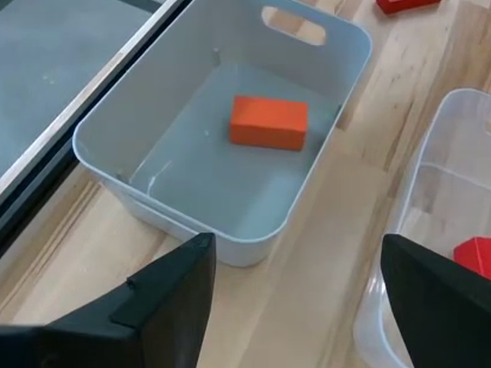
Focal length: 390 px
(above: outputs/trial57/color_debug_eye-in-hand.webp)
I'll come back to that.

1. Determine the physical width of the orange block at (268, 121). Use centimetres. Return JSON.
{"estimate_cm": 3.8}
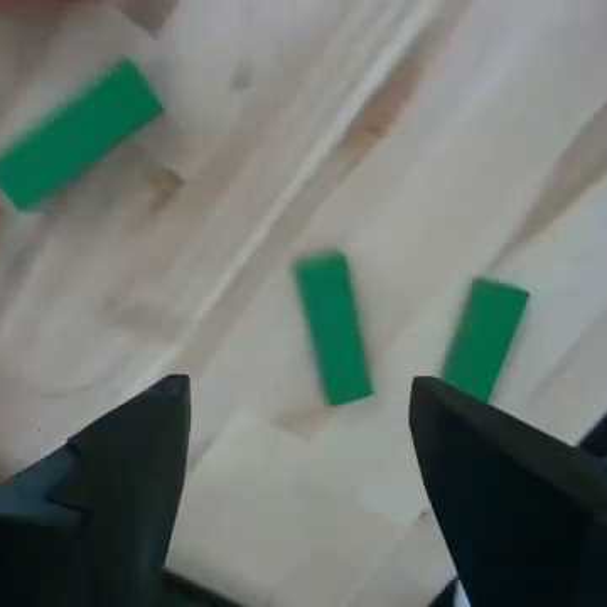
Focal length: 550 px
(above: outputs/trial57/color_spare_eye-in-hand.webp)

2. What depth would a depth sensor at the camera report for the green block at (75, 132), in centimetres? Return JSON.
{"estimate_cm": 22.2}
